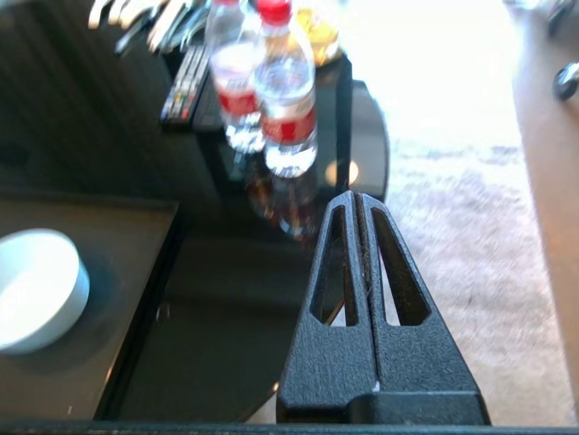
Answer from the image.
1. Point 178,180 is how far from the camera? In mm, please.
about 515 millimeters
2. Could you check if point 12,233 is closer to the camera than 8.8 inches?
no
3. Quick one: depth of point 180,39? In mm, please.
about 702 millimeters
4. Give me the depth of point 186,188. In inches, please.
about 19.9 inches
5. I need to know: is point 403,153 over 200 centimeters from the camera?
no
